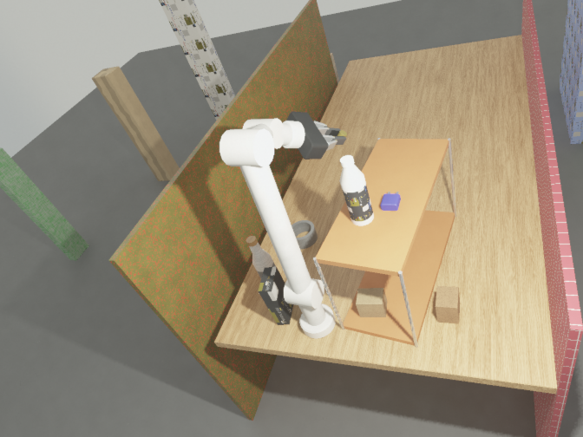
1. the depth at pixel (x=580, y=212) in m? Round it. Use a full sentence.
Measured from the camera, pixel (x=580, y=212) is 2.0 metres away.
2. Need depth of the plug at (x=390, y=201) from the camera. (Unit: m) Round it. Use a full sentence.
The estimated depth of the plug at (x=390, y=201) from the camera is 1.1 metres.
3. distance camera the box at (x=448, y=304)
(Unit: m) Round it. Use a full sentence.
Measured from the camera, the box at (x=448, y=304) is 1.1 metres away.
4. Pixel (x=434, y=268) vs pixel (x=431, y=134), which is nearer the lens? Use a full sentence.
Of pixel (x=434, y=268) and pixel (x=431, y=134), the camera is closer to pixel (x=434, y=268).
5. How far is pixel (x=377, y=320) from me, looking through this camera in m? Round it. Use a full sentence.
Pixel (x=377, y=320) lies at roughly 1.2 metres from the camera.
6. What's the distance from my viewpoint to pixel (x=325, y=339) in m? Round it. Use a full sentence.
The camera sees pixel (x=325, y=339) at a depth of 1.2 metres.
